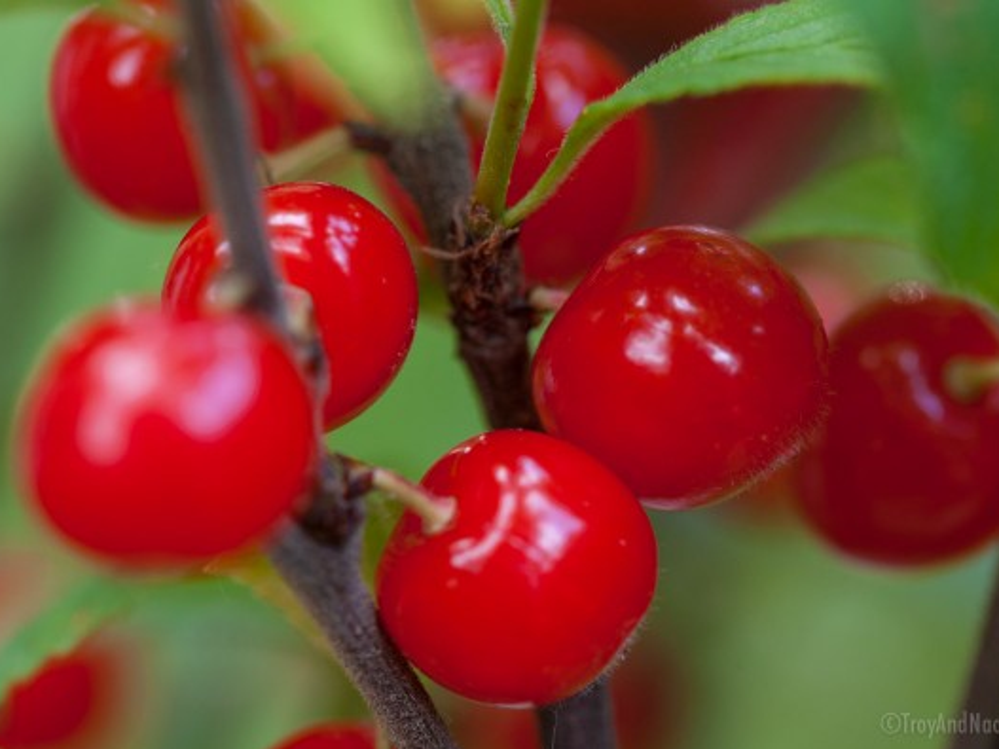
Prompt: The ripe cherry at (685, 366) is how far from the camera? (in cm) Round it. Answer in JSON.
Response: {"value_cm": 11}

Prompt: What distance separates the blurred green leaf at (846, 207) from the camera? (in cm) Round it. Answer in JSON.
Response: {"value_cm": 14}

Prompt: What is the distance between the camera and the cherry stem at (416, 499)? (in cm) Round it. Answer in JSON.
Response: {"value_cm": 10}

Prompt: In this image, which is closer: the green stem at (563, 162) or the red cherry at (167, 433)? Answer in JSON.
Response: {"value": "red cherry"}

